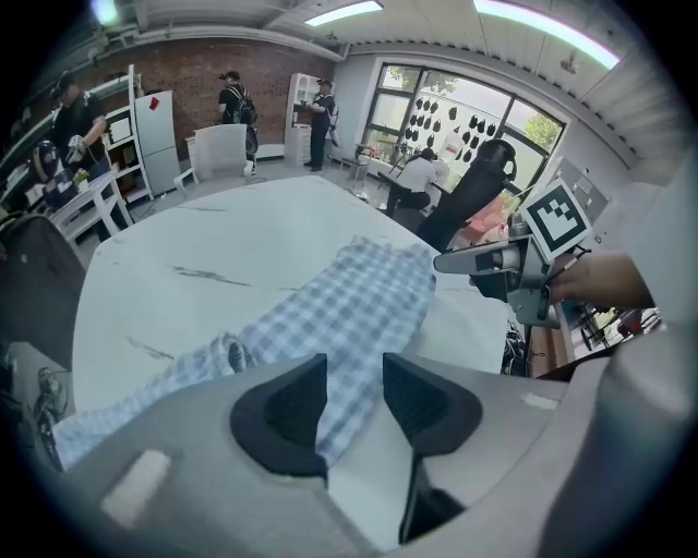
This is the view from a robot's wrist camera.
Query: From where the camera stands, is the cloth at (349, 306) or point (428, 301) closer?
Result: cloth at (349, 306)
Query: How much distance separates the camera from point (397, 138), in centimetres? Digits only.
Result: 282.6
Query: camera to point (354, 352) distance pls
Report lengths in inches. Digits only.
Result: 7.0
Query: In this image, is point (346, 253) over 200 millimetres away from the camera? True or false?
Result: True
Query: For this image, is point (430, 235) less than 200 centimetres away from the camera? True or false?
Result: True
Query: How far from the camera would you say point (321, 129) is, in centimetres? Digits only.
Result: 246.0
